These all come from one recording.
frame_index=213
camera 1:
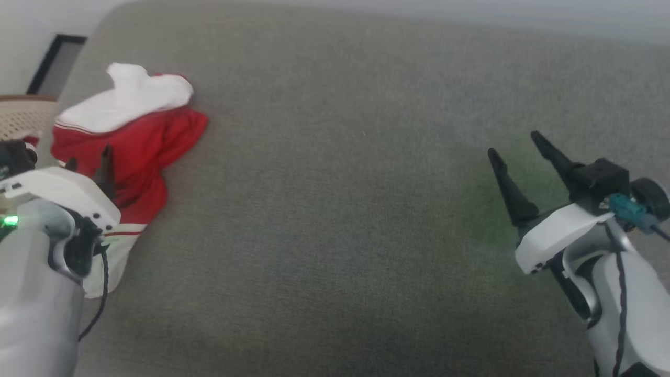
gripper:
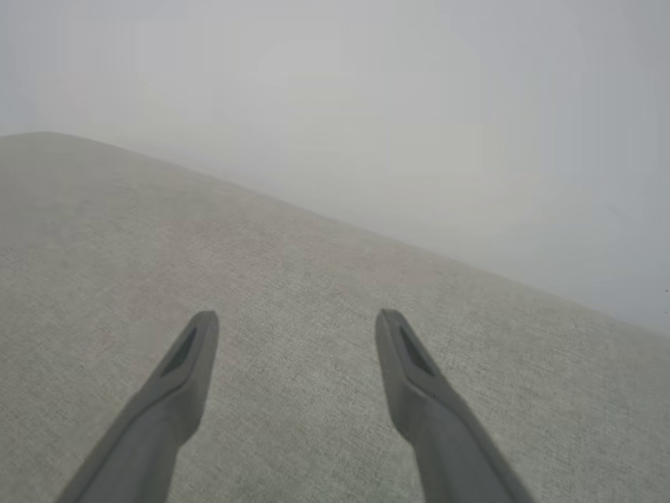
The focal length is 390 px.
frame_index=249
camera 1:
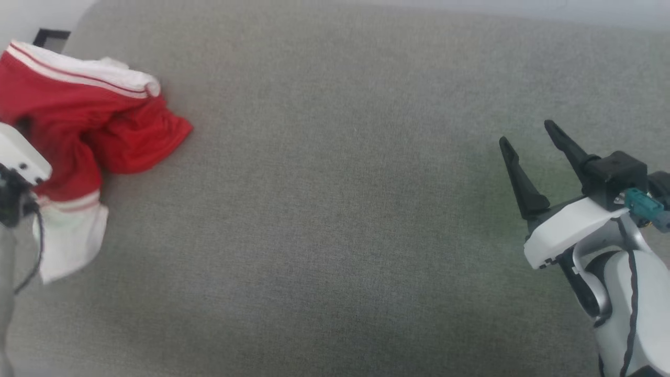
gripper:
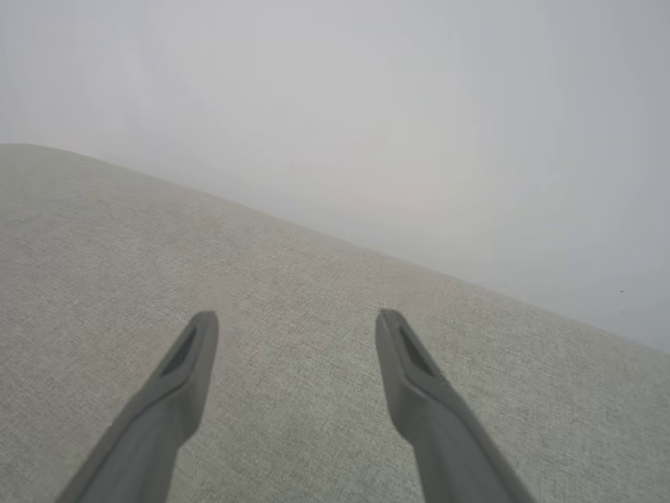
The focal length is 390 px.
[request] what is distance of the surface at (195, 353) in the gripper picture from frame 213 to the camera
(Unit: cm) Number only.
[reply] 8.5
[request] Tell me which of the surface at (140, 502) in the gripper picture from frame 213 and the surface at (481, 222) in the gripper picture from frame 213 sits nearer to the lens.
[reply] surface at (140, 502) in the gripper picture from frame 213
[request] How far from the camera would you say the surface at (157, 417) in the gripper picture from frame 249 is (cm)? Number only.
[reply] 6.9
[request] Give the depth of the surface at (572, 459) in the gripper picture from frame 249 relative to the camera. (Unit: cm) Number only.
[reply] 20.8
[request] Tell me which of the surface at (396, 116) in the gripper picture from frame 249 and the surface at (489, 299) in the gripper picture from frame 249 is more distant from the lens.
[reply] surface at (396, 116) in the gripper picture from frame 249
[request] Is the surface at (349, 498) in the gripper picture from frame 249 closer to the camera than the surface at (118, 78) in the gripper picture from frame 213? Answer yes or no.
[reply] yes
